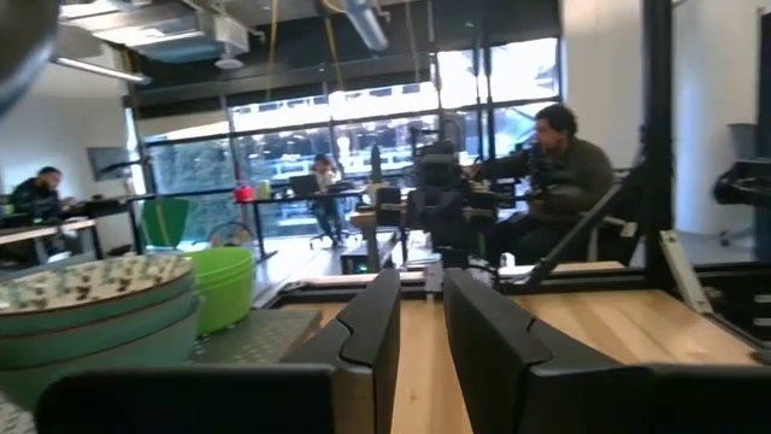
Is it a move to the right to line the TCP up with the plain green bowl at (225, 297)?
nope
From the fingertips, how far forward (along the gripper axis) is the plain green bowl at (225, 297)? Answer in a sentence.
In the gripper's forward direction, the gap from the tips to the plain green bowl at (225, 297) measures 210 millimeters.
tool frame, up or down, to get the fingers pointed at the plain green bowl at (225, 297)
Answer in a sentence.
In the gripper frame, pointing straight at the plain green bowl at (225, 297) requires the gripper to move down.
